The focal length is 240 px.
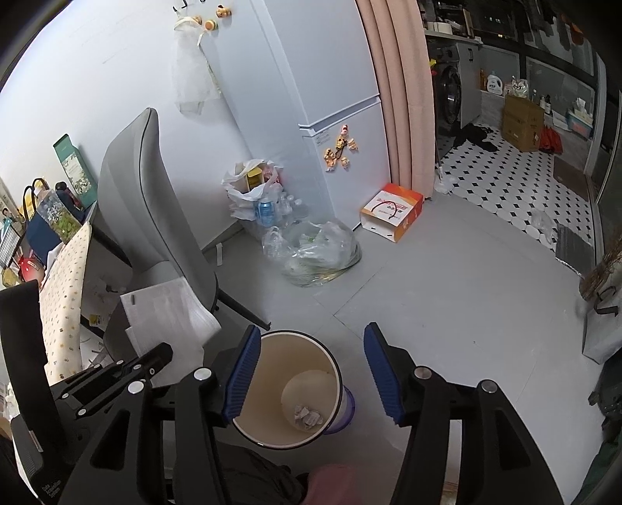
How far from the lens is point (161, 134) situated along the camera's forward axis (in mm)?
816

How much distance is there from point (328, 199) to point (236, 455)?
90.0cm

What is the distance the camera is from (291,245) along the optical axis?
924mm

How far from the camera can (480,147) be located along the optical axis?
1369 millimetres

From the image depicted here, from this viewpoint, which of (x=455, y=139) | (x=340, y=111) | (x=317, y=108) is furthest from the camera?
(x=455, y=139)

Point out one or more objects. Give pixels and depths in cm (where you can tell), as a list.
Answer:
- grey chair (132, 202): 57.1 cm
- clear plastic bag (319, 253)
- fridge (319, 78): 60.4 cm
- small crumpled paper (307, 418): 53.2 cm
- bin (334, 363): 40.6 cm

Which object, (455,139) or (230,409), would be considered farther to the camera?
(455,139)

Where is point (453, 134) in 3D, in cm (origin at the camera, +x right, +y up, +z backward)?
(106.1, 98.4, -134.7)

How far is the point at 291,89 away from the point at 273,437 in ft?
3.074

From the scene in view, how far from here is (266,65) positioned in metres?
0.563

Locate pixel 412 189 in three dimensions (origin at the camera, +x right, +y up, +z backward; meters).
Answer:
(0.518, 0.394, -1.099)

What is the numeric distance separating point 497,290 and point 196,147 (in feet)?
4.956

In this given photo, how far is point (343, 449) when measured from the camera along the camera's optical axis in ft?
1.982

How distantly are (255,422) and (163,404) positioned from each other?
0.486 m

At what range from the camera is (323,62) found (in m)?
0.574

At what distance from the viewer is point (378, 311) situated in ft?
2.886

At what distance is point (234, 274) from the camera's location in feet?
3.940

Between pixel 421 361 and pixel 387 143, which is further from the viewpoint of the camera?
pixel 387 143
